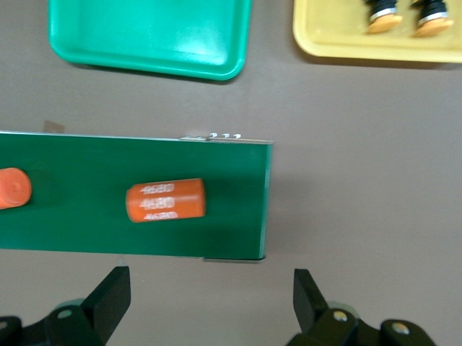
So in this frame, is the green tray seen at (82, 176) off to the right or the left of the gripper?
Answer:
Left.
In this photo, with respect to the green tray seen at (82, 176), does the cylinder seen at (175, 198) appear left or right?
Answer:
Right.
